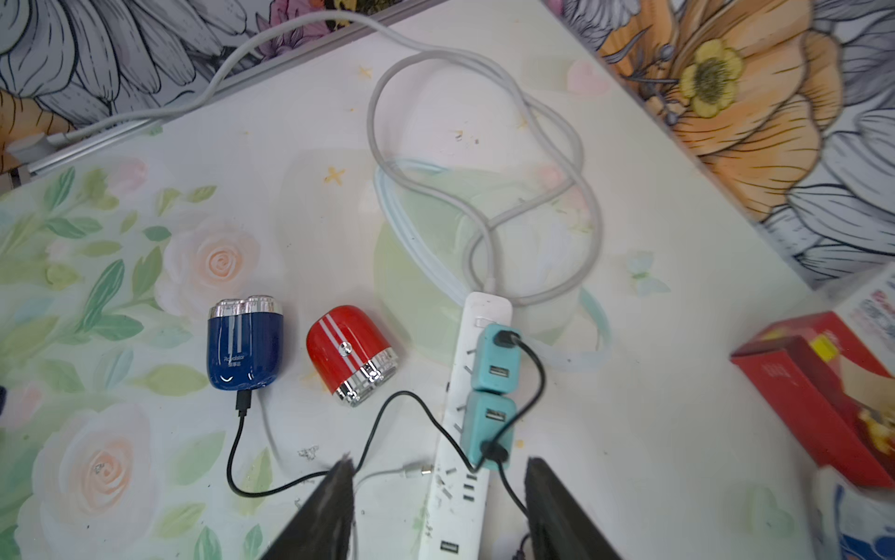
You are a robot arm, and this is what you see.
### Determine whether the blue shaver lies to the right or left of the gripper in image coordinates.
left

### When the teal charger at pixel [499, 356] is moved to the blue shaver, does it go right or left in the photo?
left

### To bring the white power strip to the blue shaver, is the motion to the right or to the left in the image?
left

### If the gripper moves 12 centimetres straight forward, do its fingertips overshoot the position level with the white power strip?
Yes.

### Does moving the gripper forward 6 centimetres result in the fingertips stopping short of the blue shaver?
Yes.

